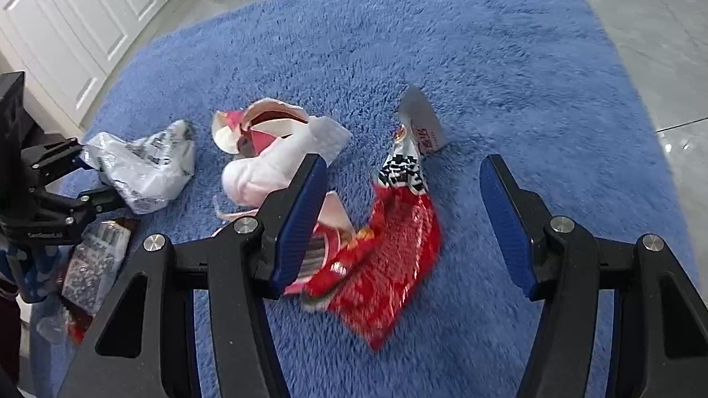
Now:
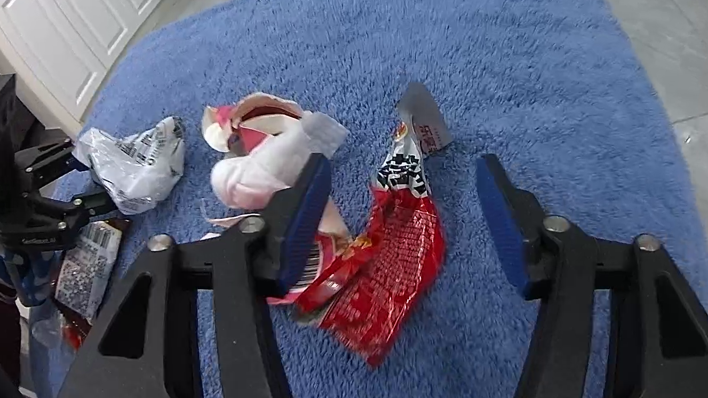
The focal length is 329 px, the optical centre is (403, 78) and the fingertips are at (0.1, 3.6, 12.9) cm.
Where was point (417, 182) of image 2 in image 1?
[415, 180]
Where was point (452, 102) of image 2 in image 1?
[447, 107]
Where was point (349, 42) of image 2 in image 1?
[351, 51]
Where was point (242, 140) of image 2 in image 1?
[251, 142]
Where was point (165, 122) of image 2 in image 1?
[176, 125]
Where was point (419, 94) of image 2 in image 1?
[417, 100]
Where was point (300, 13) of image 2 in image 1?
[303, 24]
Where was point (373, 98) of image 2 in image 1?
[374, 104]
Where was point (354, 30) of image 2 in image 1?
[355, 40]
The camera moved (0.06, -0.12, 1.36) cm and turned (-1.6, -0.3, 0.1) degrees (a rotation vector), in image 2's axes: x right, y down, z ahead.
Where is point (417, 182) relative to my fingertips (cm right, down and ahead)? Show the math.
In image 1: (415, 180)
Lens distortion: small
Corrected for the turn = (415, 180) rotated by (1.6, 0.3, -0.1) degrees = (417, 170)
Disparity in y = 170 - 182 = -12 px
Pixels from centre = 170 - 78 = 92 px
Depth = (focal length × move down - pixels from centre × move ahead) / disparity = (329 × (-0.12) - 92 × 1.36) / (-12) = (-39.48 - 125.12) / (-12) = -164.6 / (-12) = 13.7 cm
Right of the camera ≈ 0.6 cm
Down from the camera ≈ 4.5 cm
From the fingertips = (right, down, depth) - fingertips = (0.6, 4.5, 13.7) - (0.1, 3.6, 12.9) = (0.5, 0.9, 0.8) cm
Would the fingertips close on that exact spot? maybe
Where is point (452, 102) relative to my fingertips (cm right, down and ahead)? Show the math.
In image 1: (447, 107)
Lens distortion: small
Corrected for the turn = (447, 107) rotated by (1.6, 0.3, -0.1) degrees = (449, 98)
Disparity in y = 98 - 102 = -4 px, too small to triangulate
Depth ≈ 17.0 cm
Right of the camera = (x - centre x) × depth / focal length = (452 - 403) × 17.0 / 329 = 2.5 cm
Down from the camera = (y - centre y) × depth / focal length = (102 - 78) × 17.0 / 329 = 1.2 cm
From the fingertips = (right, down, depth) - fingertips = (2.5, 1.2, 17.0) - (0.1, 3.6, 12.9) = (2.4, -2.4, 4.1) cm
Would the fingertips close on that exact spot? no
